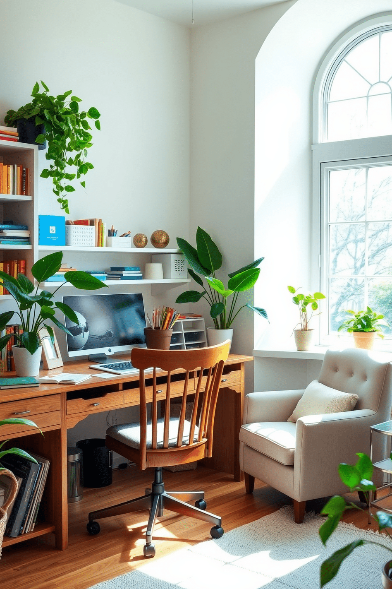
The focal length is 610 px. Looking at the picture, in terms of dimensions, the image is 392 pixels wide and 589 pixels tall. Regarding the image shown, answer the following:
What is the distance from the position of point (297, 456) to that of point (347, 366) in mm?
706

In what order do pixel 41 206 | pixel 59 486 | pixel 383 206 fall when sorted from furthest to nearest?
pixel 383 206 → pixel 41 206 → pixel 59 486

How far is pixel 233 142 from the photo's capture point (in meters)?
4.12

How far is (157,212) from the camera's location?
4176 millimetres

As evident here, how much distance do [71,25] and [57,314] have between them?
1720mm

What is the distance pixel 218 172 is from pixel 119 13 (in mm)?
1193

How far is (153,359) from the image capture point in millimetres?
2731

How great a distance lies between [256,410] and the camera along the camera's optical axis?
3529mm

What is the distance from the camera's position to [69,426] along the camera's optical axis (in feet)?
9.49

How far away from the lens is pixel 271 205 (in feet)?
13.6

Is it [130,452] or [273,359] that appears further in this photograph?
[273,359]

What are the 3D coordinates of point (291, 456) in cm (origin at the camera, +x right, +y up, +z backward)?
(48, -82, -309)

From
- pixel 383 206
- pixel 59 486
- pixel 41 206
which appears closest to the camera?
pixel 59 486

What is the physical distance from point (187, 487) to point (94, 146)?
2149mm

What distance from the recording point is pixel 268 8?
13.0ft

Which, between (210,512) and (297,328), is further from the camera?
(297,328)

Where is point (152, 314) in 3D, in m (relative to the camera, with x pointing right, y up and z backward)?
(-0.27, -0.12, -3.79)

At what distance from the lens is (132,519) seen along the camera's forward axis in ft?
10.5

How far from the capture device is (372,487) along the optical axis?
59.1 inches

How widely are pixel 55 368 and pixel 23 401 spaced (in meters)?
0.59

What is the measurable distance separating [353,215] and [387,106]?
0.75m

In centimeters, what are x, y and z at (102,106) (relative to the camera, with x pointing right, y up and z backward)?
(-58, 117, -381)

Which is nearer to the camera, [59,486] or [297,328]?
[59,486]
